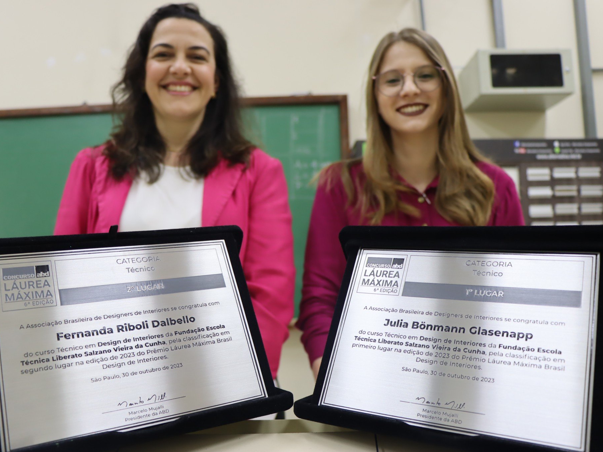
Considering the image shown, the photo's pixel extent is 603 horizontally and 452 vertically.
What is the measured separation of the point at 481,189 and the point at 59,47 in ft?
7.46

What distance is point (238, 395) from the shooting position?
19.2 inches

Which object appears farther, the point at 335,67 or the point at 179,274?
the point at 335,67

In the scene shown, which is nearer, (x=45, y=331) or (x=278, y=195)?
(x=45, y=331)

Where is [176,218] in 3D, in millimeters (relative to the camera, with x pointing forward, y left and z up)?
(1069, 309, 18)

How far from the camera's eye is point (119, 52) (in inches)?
92.0

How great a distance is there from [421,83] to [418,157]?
0.20m

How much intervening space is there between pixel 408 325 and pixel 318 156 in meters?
1.85

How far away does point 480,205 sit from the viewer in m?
1.14

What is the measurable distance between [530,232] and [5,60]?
8.87ft

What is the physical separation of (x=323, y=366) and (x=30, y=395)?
302 millimetres

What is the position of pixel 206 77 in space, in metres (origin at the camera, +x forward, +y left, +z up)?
(1.19, 0.26, 0.40)

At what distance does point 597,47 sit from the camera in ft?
7.83

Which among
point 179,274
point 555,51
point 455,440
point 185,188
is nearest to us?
point 455,440

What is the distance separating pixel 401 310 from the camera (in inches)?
19.9

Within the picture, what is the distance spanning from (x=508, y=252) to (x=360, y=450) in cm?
27

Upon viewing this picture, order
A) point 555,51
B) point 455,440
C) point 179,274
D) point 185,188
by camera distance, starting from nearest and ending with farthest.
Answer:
point 455,440
point 179,274
point 185,188
point 555,51

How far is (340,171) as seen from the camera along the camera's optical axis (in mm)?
1236

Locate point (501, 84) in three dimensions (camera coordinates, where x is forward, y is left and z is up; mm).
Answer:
(2117, -960, 681)

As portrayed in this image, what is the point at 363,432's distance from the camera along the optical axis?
0.49 meters

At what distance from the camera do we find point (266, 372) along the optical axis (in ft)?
1.71

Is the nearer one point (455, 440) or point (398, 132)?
point (455, 440)

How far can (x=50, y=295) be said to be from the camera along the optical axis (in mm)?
462
